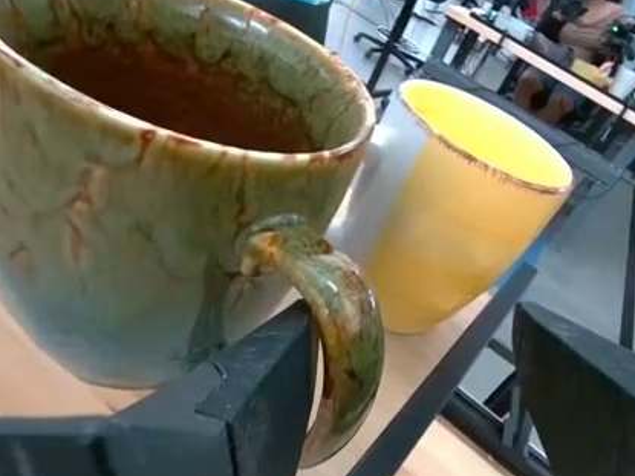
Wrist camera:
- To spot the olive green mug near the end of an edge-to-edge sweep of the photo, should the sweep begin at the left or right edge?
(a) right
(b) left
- a
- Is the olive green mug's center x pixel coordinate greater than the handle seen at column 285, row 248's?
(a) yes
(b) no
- b
